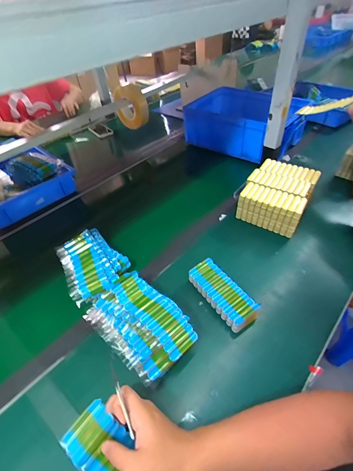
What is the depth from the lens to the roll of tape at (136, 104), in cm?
96.1
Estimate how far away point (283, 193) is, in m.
0.659
